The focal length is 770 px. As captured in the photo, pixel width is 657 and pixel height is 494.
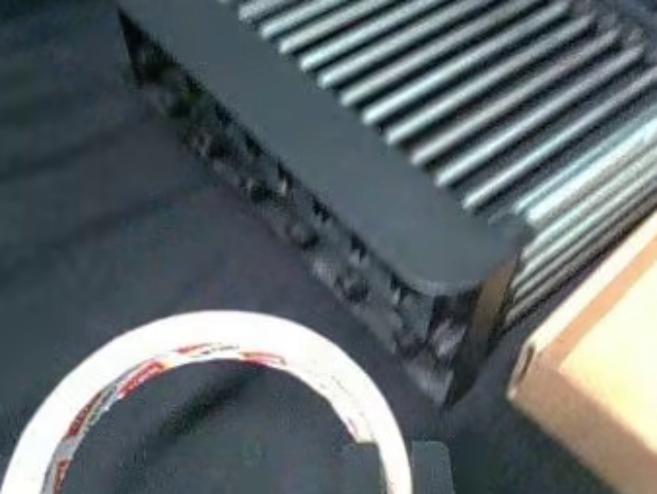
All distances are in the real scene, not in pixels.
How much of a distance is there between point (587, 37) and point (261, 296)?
227 millimetres

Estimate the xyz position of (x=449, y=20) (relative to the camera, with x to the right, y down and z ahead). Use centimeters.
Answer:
(6.3, -11.8, 39.4)

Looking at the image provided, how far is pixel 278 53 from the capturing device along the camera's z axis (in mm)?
261

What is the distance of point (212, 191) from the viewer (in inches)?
13.52

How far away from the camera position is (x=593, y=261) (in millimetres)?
314

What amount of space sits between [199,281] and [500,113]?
15.7 cm

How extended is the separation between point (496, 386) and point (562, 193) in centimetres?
8.4

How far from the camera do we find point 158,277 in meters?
0.32

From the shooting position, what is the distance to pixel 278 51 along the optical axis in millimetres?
261

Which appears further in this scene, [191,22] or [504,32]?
[504,32]

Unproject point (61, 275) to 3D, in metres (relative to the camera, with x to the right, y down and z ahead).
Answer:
(-0.108, 0.011, 0.316)

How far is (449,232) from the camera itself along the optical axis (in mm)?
212

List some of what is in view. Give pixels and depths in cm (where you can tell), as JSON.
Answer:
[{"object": "black box", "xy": [306, 172], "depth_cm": 22.8}, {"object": "white tape", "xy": [210, 333]}]

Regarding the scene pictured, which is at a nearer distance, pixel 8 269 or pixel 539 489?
pixel 539 489

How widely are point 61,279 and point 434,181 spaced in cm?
17.0

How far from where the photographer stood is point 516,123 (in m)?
0.34

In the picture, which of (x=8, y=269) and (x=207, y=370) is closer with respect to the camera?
(x=207, y=370)

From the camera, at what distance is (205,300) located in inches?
12.12
